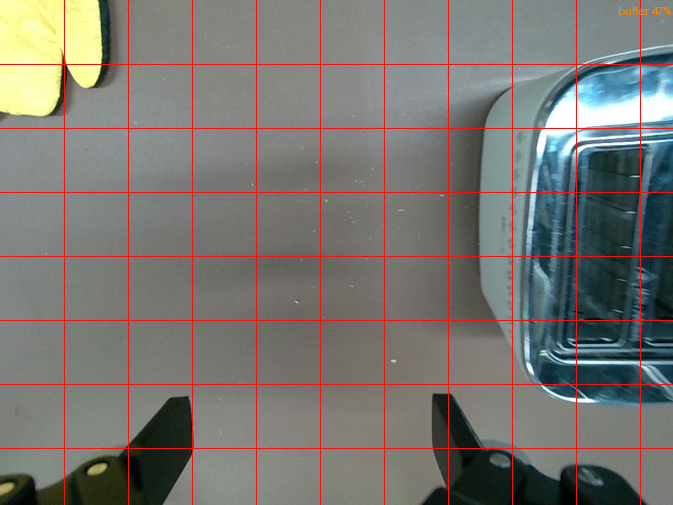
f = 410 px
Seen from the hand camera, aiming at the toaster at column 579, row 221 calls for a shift up.
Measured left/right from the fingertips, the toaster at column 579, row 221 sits 172 millimetres to the right.
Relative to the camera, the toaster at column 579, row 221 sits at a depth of 269 millimetres.
